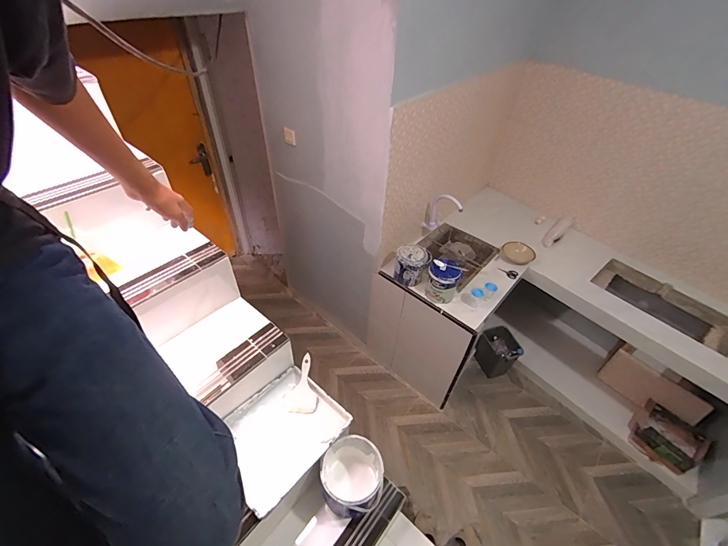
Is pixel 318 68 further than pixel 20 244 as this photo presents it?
Yes

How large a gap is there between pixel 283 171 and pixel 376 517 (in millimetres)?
1832

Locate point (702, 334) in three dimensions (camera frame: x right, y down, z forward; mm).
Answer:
(2036, 371, 2029)

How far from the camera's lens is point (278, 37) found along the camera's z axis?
4.994 feet

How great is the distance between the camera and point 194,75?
2.28 metres

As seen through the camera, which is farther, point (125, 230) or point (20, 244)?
point (125, 230)

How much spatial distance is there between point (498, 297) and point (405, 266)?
57.8cm

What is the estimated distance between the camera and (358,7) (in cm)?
118.8

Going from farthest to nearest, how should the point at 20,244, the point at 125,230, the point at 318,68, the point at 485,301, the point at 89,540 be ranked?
the point at 485,301 → the point at 318,68 → the point at 125,230 → the point at 89,540 → the point at 20,244

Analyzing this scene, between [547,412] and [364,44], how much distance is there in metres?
2.52

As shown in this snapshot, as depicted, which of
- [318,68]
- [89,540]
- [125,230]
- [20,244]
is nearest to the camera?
[20,244]

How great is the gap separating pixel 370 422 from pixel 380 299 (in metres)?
0.82

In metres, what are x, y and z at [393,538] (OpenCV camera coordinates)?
(0.110, 0.982, 1.248)

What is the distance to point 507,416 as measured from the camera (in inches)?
90.63

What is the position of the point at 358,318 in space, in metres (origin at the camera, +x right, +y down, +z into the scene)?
(-0.038, 0.340, 2.528)

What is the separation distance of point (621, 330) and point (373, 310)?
4.710 feet

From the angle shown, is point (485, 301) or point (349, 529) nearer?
point (349, 529)

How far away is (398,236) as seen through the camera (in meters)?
2.01

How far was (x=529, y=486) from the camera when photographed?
2.00 metres

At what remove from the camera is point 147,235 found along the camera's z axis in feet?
4.02

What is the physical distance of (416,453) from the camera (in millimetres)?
2090

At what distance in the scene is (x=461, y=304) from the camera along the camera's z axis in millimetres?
1806

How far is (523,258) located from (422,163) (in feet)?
3.09
